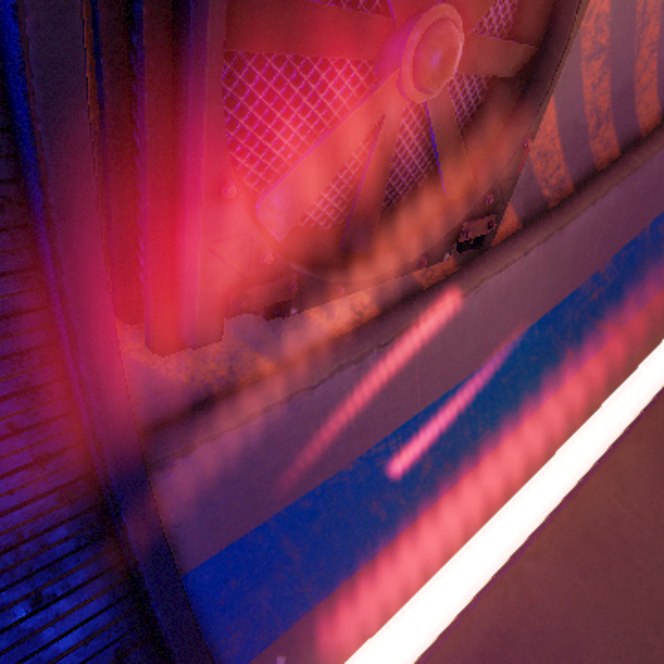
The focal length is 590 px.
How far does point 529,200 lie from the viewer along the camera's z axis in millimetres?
11287

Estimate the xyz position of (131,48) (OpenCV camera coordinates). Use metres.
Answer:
(-1.45, -2.10, 5.01)

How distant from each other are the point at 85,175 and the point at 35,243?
730 mm

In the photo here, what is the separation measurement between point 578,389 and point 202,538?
8320 mm

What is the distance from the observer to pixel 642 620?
8985mm

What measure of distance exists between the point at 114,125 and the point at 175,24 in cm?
114

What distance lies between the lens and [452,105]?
277 inches

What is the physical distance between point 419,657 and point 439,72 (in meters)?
8.24

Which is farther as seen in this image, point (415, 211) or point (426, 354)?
point (426, 354)

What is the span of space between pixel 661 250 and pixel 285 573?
38.9 ft

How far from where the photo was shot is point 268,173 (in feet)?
20.9

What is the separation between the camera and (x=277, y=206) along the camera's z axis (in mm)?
6039

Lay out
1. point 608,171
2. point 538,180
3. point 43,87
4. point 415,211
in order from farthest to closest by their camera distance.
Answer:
1. point 608,171
2. point 538,180
3. point 415,211
4. point 43,87

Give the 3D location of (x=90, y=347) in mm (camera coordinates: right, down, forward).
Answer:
(-2050, 179, 5535)

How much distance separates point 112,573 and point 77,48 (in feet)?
16.6

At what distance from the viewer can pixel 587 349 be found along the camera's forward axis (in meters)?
12.4

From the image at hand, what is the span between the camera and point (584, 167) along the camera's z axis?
39.8ft

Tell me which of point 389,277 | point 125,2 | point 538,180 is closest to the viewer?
point 125,2

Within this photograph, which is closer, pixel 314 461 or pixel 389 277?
pixel 389 277

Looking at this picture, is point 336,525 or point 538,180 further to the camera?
point 538,180

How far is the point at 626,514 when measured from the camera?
34.3 feet

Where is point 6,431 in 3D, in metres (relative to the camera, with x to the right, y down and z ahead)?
(-2.79, 0.92, 5.58)

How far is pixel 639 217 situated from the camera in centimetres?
1318
